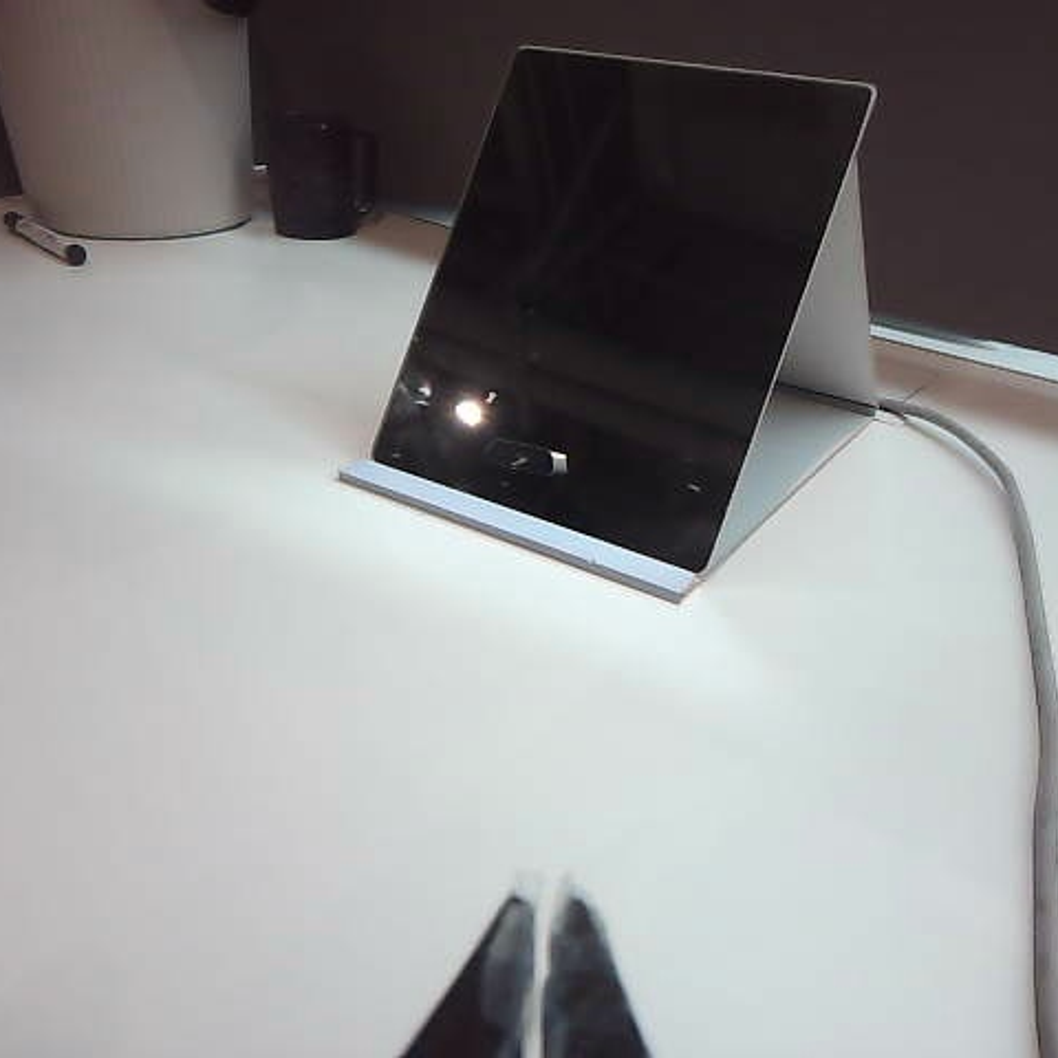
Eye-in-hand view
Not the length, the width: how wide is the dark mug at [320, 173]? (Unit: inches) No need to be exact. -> 4
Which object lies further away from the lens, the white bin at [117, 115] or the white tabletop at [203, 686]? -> white bin
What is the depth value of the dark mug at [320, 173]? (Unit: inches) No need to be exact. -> 35
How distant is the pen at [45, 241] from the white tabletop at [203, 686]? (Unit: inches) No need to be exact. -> 24
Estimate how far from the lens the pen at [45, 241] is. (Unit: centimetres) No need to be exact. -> 80
